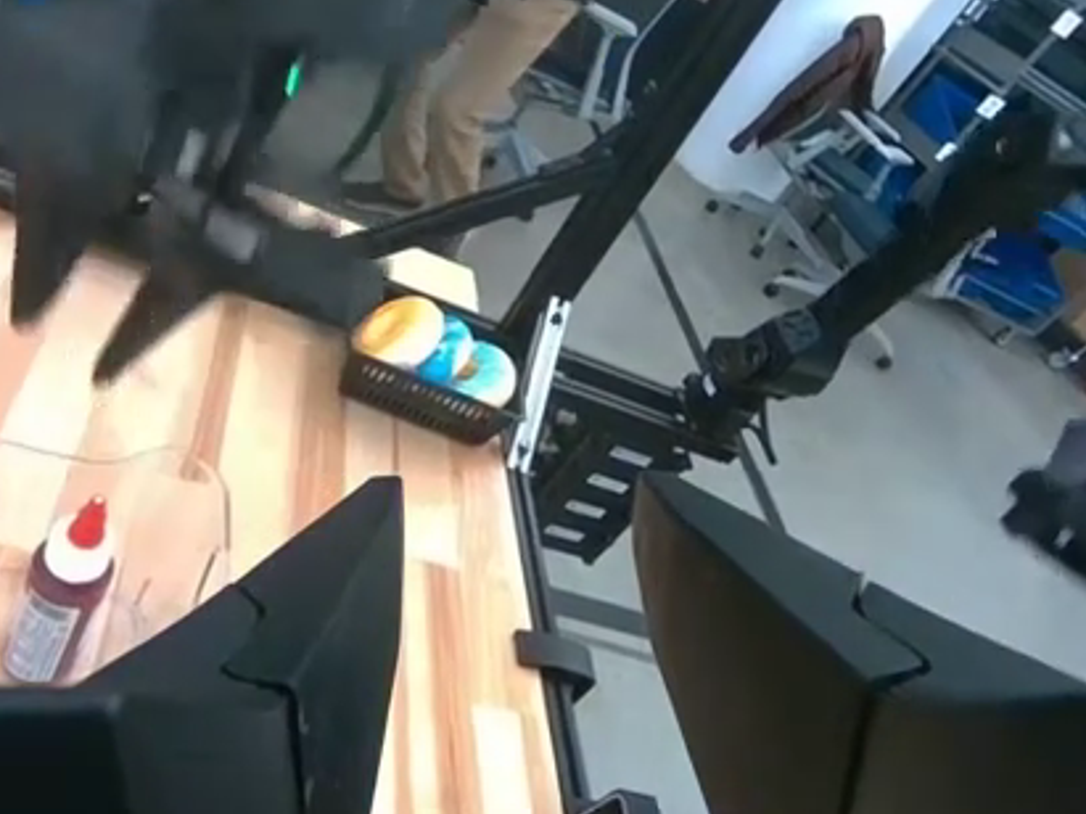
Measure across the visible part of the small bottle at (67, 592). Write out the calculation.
True size ≈ 3.2 cm
Edge pixels: (31, 575), (97, 607)
Size in pixels = sqrt((97 - 31)^2 + (607 - 575)^2) = 73 px
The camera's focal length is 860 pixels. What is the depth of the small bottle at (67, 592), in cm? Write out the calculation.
Depth = focal length * true size / size in pixels = 860 * 3.2 / 73 = 37.7 cm
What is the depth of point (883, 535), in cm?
280.3
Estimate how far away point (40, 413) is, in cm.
53.5
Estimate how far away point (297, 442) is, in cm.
62.5
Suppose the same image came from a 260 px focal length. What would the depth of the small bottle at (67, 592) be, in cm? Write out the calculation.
Depth = focal length * true size / size in pixels = 260 * 3.2 / 73 = 11.4 cm
